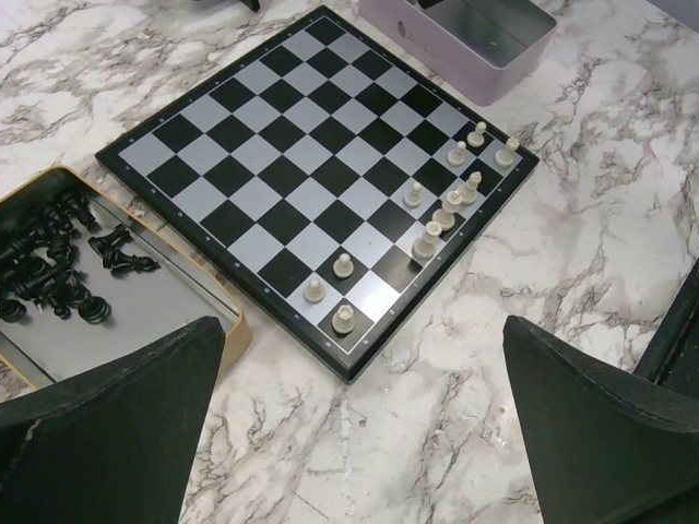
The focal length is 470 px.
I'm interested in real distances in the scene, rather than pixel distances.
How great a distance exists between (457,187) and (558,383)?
34.0 centimetres

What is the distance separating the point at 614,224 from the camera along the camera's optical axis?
44.0 cm

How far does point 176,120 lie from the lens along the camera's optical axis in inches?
16.87

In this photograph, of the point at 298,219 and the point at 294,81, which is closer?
the point at 298,219

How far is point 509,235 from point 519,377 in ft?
1.041

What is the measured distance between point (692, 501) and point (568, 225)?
0.417 m

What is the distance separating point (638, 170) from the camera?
0.471m

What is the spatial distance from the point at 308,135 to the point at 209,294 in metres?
0.166

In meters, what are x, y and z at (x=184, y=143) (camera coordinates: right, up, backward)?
(-0.142, 0.102, -0.419)

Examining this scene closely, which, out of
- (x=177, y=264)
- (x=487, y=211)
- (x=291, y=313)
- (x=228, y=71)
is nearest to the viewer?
(x=291, y=313)

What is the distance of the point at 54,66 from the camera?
0.465 m

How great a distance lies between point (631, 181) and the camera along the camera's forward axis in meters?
0.465

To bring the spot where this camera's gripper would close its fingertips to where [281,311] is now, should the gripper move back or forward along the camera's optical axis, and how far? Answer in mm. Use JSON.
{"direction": "forward", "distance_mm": 211}

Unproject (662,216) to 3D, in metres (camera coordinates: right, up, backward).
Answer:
(0.314, 0.046, -0.449)

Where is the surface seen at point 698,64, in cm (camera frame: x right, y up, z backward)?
(43.0, 24.4, -55.0)

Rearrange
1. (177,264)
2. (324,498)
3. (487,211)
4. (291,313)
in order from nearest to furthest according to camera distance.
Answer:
(324,498)
(291,313)
(177,264)
(487,211)

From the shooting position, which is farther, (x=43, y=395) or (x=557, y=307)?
(x=557, y=307)

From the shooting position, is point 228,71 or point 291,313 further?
point 228,71

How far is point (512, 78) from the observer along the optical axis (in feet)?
1.579

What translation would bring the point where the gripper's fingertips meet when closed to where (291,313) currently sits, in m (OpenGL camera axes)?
(-0.048, -0.019, -0.214)

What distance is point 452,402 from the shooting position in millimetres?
360

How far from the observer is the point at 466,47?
0.453 m

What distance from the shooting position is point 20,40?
18.67 inches

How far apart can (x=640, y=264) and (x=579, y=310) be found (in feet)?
0.283

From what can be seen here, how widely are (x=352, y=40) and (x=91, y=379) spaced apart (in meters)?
0.468

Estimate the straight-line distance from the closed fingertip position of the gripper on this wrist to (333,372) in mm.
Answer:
223

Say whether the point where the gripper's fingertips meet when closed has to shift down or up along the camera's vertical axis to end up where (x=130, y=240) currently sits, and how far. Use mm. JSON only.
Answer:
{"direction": "up", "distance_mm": 37}
